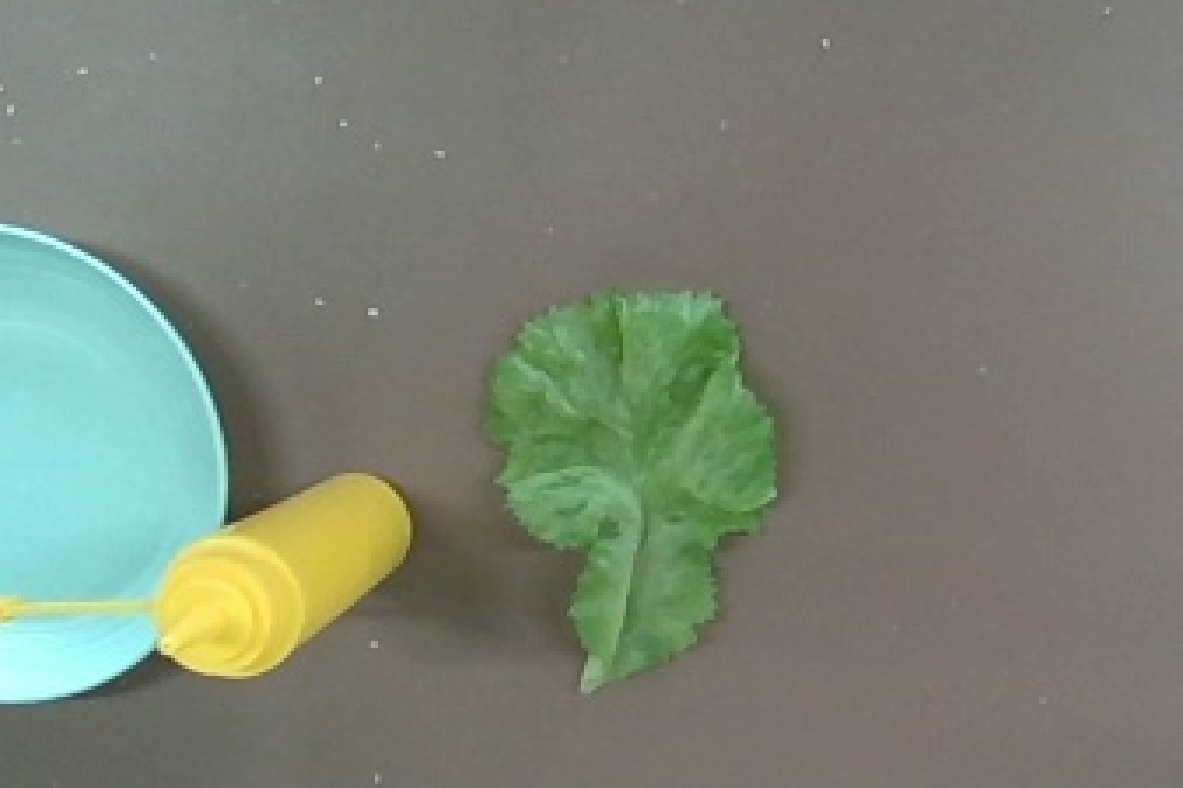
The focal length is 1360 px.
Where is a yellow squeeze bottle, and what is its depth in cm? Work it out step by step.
Location: (257, 586)
Endpoints: (253, 517), (311, 633)
Size in pixels = sqrt((311 - 253)^2 + (633 - 517)^2) = 130 px
Physical size: about 4.5 cm
Depth = focal length * physical size / size in pixels = 1360 * 4.5 / 130 = 47.1 cm
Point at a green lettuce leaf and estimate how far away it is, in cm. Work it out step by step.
Location: (628, 429)
Endpoints: (578, 307), (704, 623)
Size in pixels = sqrt((704 - 578)^2 + (623 - 307)^2) = 340 px
Physical size: about 14.1 cm
Depth = focal length * physical size / size in pixels = 1360 * 14.1 / 340 = 56.4 cm
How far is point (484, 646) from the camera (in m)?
0.583
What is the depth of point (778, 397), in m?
0.565
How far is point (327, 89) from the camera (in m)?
0.549
